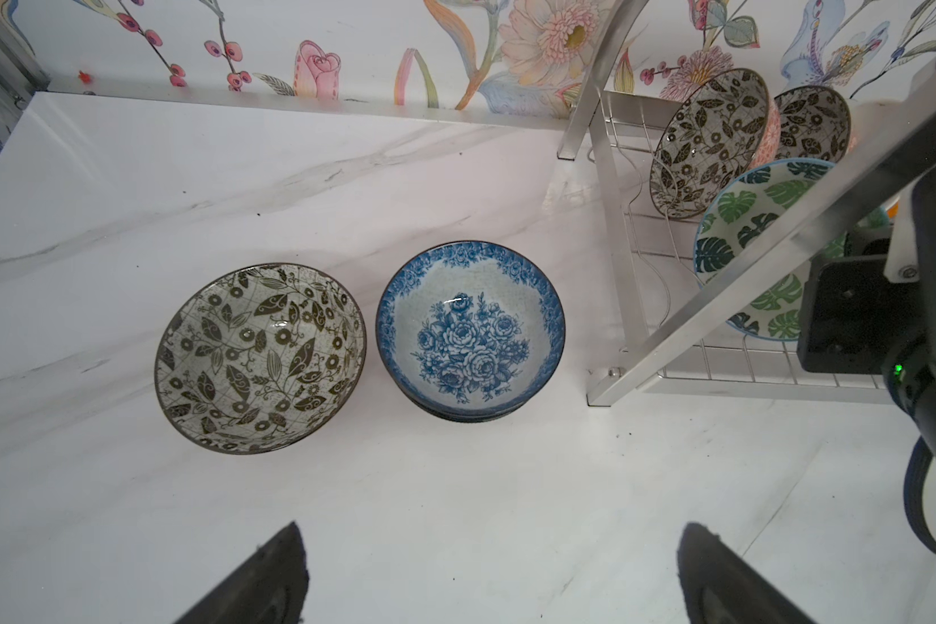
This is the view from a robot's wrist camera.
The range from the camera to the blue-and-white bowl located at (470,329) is 286 mm.
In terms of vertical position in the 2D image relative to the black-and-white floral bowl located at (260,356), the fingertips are further down.
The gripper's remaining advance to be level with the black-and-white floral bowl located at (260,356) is 171 mm.
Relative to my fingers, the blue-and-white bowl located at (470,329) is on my left.
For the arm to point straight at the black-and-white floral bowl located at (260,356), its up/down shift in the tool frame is 48 mm down.
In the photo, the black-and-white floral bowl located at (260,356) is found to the left of the gripper.
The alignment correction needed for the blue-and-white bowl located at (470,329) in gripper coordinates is 18 mm left and 40 mm down.
